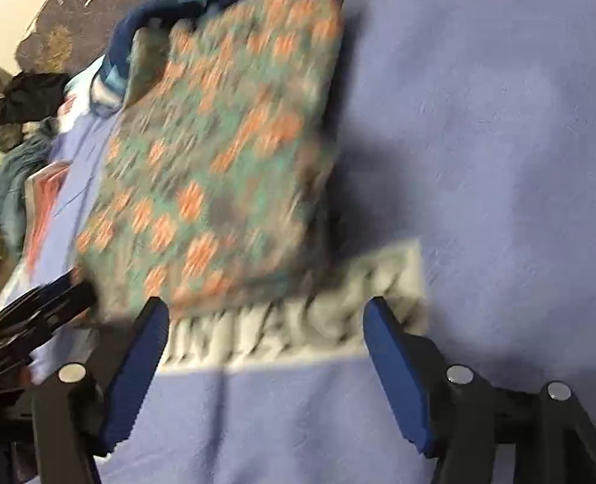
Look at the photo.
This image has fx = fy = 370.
Out of the surface at 252,145 and the surface at 61,298, which one is the farther away? Return JSON.
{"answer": "surface at 61,298"}
What's the z-distance of the surface at 244,30 from the camera? Answer in mm. A rough figure will do. Return JSON.
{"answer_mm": 248}
Tell me whether the surface at 495,260 is closer to the camera than the surface at 193,396. Return JSON.
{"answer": true}
Any idea how far the surface at 193,396 is from the surface at 495,260? Answer in mm. A rough figure will do. Return JSON.
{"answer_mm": 146}
What is the depth value of the surface at 462,80? Answer in mm. A rough figure will do. Return JSON.
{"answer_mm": 146}
